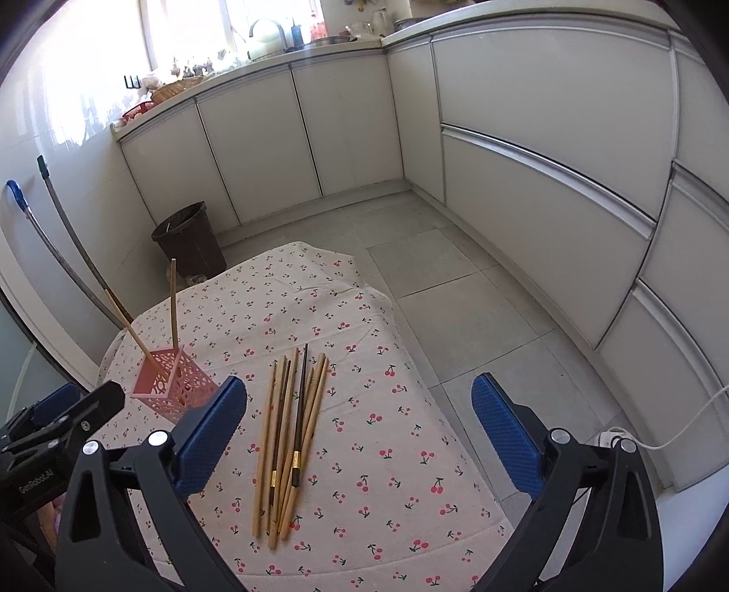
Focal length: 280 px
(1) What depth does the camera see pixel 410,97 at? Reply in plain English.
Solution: The distance between the lens and pixel 410,97 is 854 mm.
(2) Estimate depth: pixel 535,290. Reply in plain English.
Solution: As far as I can tell, pixel 535,290 is 674 mm from the camera.
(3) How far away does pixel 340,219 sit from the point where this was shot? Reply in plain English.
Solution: Along the camera's viewing axis, pixel 340,219 is 1229 mm out.
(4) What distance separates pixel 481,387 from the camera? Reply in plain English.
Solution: The estimated depth of pixel 481,387 from the camera is 100 mm.
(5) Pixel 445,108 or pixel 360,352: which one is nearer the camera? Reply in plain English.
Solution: Of pixel 445,108 and pixel 360,352, the camera is closer to pixel 360,352.
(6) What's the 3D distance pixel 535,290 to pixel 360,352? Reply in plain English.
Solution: Measured point to point, pixel 535,290 and pixel 360,352 are 584 mm apart.
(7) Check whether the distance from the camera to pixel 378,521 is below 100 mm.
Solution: No.
